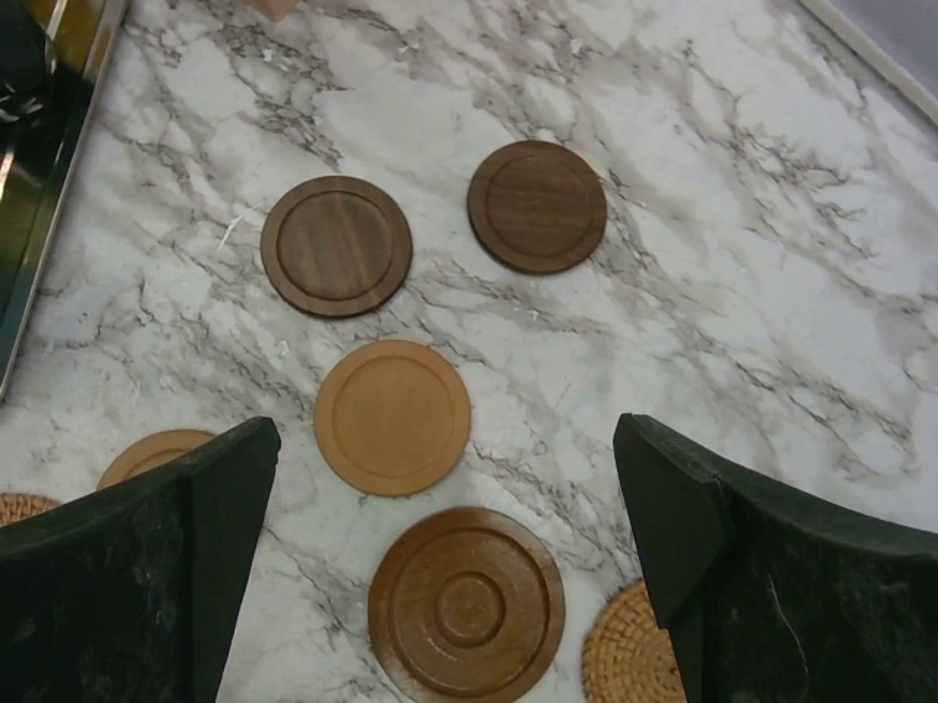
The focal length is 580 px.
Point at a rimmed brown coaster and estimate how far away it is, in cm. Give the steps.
Position in the image: (466, 608)
Edge pixels: (370, 605), (564, 605)
Apparent size = 564 − 370 = 194 px
Real size ≈ 10.9 cm
Depth = focal length × real size / apparent size = 580 × 10.9 / 194 = 32.6 cm
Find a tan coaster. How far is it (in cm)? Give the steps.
Position in the image: (392, 413)
Edge pixels: (314, 418), (469, 418)
Apparent size = 469 − 314 = 155 px
Real size ≈ 8.9 cm
Depth = focal length × real size / apparent size = 580 × 8.9 / 155 = 33.3 cm
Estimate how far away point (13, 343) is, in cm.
31.2
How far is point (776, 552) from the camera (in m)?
0.074
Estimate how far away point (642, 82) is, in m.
0.395
